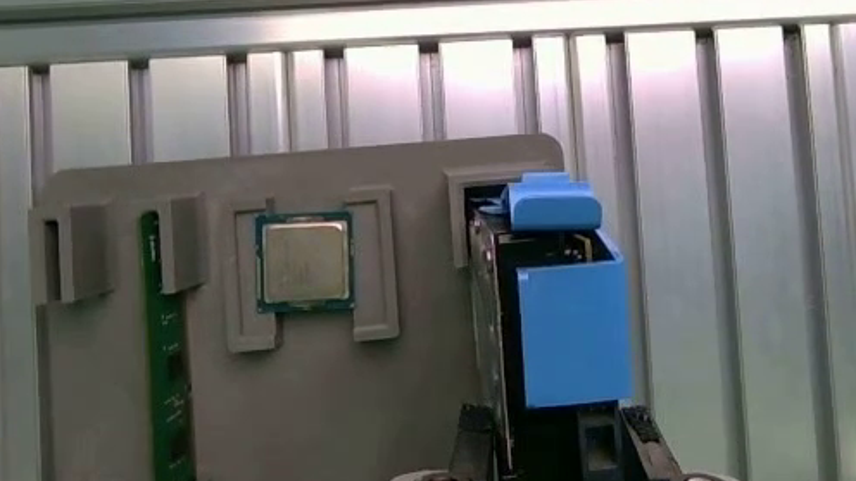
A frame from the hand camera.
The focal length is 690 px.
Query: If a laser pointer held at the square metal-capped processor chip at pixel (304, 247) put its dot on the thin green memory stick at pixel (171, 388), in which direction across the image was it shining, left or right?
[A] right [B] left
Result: [B] left
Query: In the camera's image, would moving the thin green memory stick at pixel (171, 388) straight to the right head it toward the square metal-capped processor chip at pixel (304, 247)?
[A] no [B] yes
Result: [B] yes
